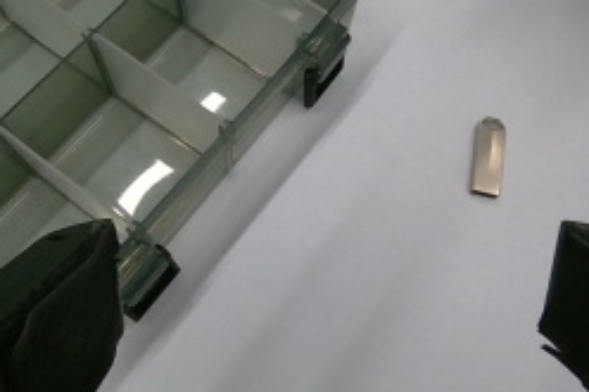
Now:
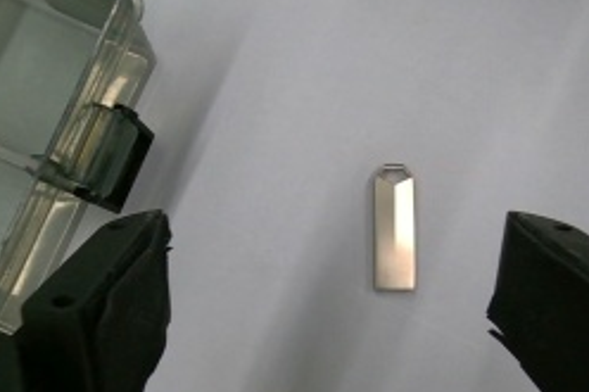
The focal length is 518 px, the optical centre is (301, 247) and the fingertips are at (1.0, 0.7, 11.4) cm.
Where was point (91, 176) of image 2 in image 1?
[320, 63]
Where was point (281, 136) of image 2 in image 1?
[421, 88]
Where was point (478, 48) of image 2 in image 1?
[551, 67]
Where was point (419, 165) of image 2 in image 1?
[508, 124]
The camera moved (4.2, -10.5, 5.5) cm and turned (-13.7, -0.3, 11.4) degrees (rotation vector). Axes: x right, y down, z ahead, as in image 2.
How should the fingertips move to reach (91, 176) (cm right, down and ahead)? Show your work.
Same point in image 1: (320, 63)
Lens distortion: small
With the camera's turn undone = (320, 63) rotated by (13.7, 0.3, -11.4) degrees = (270, -92)
Disparity in y = -92 − 176 = -268 px
Pixels from centre = -92 − 247 = -339 px
Depth = (focal length × move down − pixels from centre × move ahead) ÷ disparity = (518 × (-10.5) − (-339) × 5.5) ÷ (-268) = (-5439 − (-1864.5)) ÷ (-268) = -3574.5 ÷ (-268) = 13.3 cm
Right of the camera = (x − centre x) × depth ÷ focal length = (91 − 301) × 13.3 ÷ 518 = -5.4 cm
Down from the camera = (y − centre y) × depth ÷ focal length = (176 − 247) × 13.3 ÷ 518 = -1.8 cm
Offset = (right, down, depth) − fingertips = (-5.4, -1.8, 13.3) − (1.0, 0.7, 11.4) = (-6.4, -2.5, 1.9) cm
Would closing now pinch that exact spot? no
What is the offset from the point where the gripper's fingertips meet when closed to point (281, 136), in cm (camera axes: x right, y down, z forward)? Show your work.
Same point in image 1: (421, 88)
Lens distortion: small
With the camera's turn undone = (421, 88) rotated by (13.7, 0.3, -11.4) degrees = (387, -86)
Disparity in y = -86 − 136 = -222 px
Pixels from centre = -86 − 247 = -333 px
Depth = (focal length × move down − pixels from centre × move ahead) ÷ disparity = (518 × (-10.5) − (-333) × 5.5) ÷ (-222) = (-5439 − (-1831.5)) ÷ (-222) = -3607.5 ÷ (-222) = 16.2 cm
Right of the camera = (x − centre x) × depth ÷ focal length = (281 − 301) × 16.2 ÷ 518 = -0.6 cm
Down from the camera = (y − centre y) × depth ÷ focal length = (136 − 247) × 16.2 ÷ 518 = -3.5 cm
Offset = (right, down, depth) − fingertips = (-0.6, -3.5, 16.2) − (1.0, 0.7, 11.4) = (-1.6, -4.2, 4.8) cm
Would closing now pinch that exact spot? no
